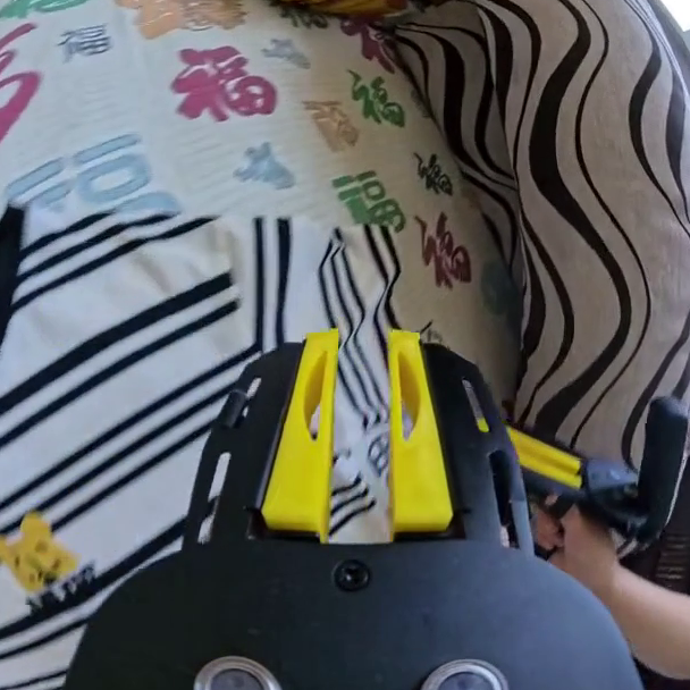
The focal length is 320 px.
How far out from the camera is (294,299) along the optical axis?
279mm

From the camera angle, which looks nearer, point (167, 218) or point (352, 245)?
point (167, 218)

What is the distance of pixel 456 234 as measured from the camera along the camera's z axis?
44.3 centimetres

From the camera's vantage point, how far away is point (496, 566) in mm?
46

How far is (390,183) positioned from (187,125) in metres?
0.252

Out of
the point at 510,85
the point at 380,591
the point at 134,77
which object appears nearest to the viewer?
the point at 380,591

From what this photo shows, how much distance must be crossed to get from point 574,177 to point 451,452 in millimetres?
338

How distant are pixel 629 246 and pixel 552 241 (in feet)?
0.284

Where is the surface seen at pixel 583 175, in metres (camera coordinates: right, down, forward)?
(0.245, -0.172, 0.241)

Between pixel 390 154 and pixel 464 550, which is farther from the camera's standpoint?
pixel 390 154

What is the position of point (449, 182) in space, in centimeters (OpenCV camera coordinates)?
(16.9, -26.3, 45.8)

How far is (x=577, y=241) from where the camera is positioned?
0.267m

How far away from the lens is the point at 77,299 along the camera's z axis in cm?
18.1

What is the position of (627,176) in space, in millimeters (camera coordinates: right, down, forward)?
(288, -169, 216)

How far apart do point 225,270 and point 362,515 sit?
10.05 inches

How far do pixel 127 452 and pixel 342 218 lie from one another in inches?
11.42

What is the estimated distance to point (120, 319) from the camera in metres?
0.198

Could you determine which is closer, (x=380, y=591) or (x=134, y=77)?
(x=380, y=591)

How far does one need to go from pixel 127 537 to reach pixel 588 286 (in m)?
0.467

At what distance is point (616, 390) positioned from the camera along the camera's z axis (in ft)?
0.904

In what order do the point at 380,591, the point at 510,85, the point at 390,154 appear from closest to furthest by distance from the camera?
the point at 380,591
the point at 510,85
the point at 390,154

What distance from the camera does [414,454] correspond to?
0.247 ft

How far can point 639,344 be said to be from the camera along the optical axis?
254 mm
